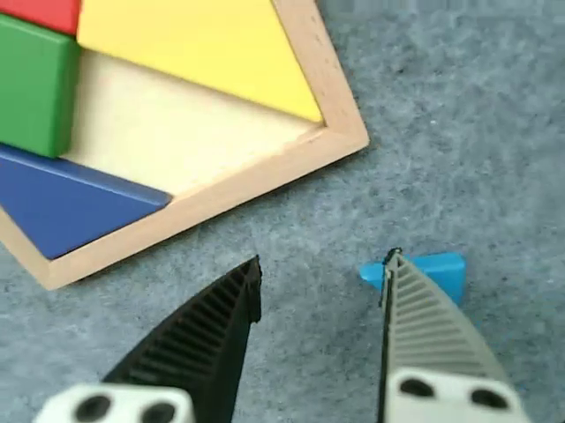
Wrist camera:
The blue triangle near (438, 272) is at a depth of 12.9 centimetres.
The distance from the camera to the wooden tray near (266, 176) comes out to 11.9 centimetres.
The estimated depth of the yellow triangle near (195, 45) from the camera is 10.3 centimetres.
The estimated depth of the spot at pixel (456, 147) from the camera is 12.2 centimetres.
